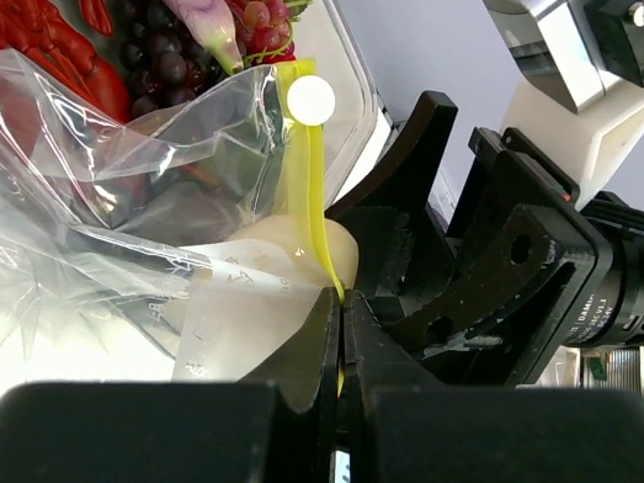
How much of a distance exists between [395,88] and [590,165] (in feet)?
1.848

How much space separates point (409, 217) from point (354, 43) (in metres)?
0.263

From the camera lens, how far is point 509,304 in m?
0.119

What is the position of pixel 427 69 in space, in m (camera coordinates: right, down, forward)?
(0.142, -0.230, 0.633)

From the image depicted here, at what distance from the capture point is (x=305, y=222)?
0.500 feet

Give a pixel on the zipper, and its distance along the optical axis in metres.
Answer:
(310, 203), 0.152 metres

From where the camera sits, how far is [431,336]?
0.451 feet

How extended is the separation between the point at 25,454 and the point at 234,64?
0.300m

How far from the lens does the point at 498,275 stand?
0.405ft

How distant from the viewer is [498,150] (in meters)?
0.168

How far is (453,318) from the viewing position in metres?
0.132

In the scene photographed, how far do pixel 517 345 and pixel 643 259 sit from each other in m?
0.078

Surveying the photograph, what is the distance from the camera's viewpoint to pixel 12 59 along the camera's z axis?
9.57 inches

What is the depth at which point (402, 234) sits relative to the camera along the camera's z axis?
213 mm

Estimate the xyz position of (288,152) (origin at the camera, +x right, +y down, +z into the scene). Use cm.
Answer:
(-1.0, -2.7, 14.7)

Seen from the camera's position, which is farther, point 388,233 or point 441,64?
point 441,64

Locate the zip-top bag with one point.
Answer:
[104, 185]

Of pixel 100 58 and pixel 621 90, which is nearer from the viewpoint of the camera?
pixel 621 90

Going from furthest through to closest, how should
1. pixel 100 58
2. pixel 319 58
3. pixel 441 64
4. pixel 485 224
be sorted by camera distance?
pixel 441 64, pixel 319 58, pixel 100 58, pixel 485 224
